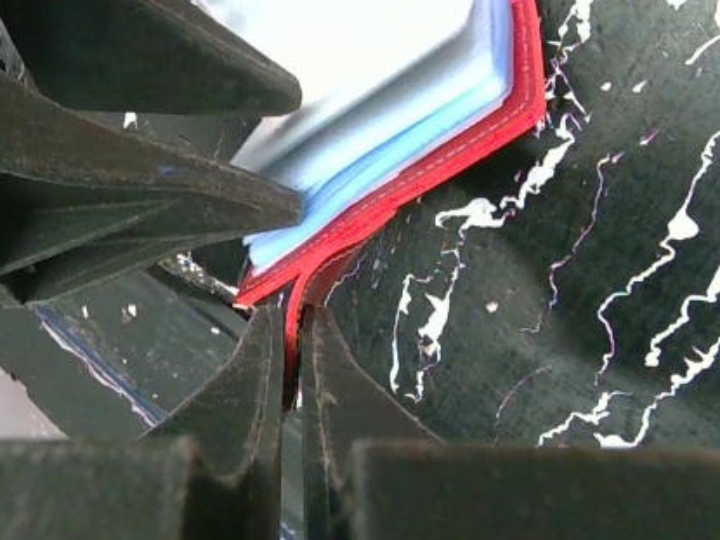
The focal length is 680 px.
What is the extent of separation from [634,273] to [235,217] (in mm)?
113

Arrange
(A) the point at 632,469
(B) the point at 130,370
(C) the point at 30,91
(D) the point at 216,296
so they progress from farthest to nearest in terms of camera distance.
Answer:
(B) the point at 130,370 → (D) the point at 216,296 → (C) the point at 30,91 → (A) the point at 632,469

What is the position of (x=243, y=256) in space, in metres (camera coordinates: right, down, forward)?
(-0.047, -0.006, 0.270)

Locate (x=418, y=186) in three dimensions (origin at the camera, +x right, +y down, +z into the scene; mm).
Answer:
(13, -19, 159)

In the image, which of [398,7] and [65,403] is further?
[65,403]

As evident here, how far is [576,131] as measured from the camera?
0.20 metres

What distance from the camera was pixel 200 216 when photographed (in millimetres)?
169

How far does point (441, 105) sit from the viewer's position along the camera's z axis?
156mm

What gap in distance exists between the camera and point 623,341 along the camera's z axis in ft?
0.67

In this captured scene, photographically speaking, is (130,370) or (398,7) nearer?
(398,7)

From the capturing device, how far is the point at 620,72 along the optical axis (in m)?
0.19

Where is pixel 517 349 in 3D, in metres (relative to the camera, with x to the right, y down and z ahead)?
(0.049, 0.025, 0.220)

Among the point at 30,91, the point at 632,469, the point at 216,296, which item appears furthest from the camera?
the point at 216,296

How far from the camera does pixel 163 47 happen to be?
0.17 metres

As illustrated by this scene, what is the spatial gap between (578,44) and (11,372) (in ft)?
1.12

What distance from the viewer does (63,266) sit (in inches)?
6.85

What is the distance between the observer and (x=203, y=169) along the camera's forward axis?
15.6 cm

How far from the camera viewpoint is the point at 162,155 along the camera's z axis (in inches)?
5.83

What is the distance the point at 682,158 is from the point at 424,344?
0.10 m

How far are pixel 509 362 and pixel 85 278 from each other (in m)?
0.13

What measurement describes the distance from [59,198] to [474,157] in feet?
0.31

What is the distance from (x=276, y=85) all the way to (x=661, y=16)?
0.10 meters

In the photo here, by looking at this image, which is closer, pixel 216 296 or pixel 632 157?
pixel 632 157
